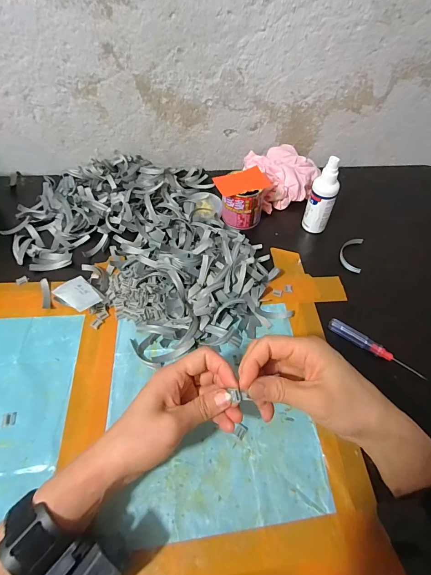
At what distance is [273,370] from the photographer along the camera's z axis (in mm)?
317

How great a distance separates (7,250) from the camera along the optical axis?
48.7 centimetres

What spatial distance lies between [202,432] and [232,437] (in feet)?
0.10

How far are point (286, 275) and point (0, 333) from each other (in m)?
0.38

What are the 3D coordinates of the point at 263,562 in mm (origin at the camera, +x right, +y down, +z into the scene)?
(43, 233, 296)

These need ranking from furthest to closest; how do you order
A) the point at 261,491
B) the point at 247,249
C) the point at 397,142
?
1. the point at 397,142
2. the point at 247,249
3. the point at 261,491

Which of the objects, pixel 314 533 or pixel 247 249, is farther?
pixel 247 249

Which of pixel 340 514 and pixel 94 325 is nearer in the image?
pixel 340 514

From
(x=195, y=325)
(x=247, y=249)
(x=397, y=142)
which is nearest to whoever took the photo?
(x=195, y=325)

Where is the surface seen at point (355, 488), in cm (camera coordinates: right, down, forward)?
(13.8, 19.3, 32.5)

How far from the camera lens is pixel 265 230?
0.54 metres

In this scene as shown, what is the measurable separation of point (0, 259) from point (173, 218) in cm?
25.1

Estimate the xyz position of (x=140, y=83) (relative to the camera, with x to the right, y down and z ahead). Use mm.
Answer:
(-116, -322, 487)

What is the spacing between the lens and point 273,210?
0.55 meters

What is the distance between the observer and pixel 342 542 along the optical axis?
30.4cm

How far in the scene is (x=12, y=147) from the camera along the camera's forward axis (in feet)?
1.87

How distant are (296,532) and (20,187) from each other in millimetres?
650

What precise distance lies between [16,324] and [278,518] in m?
0.37

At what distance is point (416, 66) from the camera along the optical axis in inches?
18.91

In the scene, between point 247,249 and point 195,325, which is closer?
point 195,325

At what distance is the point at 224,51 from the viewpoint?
45.3cm

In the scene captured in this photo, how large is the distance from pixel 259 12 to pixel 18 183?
0.49m

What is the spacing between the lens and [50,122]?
1.733ft
